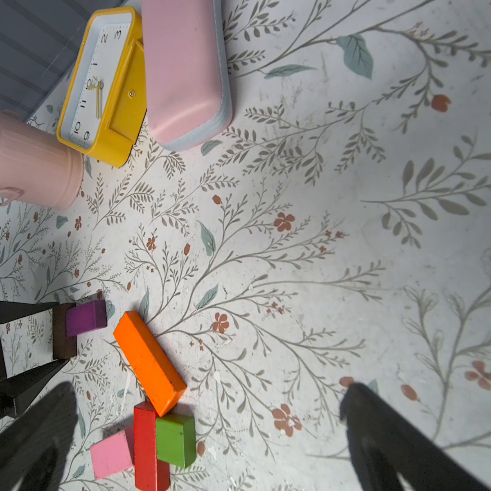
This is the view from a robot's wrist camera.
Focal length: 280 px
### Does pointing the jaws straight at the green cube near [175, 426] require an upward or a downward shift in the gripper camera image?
down

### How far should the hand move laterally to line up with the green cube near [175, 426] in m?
left: 0.032 meters

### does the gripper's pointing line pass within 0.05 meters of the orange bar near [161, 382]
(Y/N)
N

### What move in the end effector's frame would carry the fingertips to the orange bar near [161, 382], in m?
left: 0.046 meters / down: 0.117 meters / forward: 0.096 meters

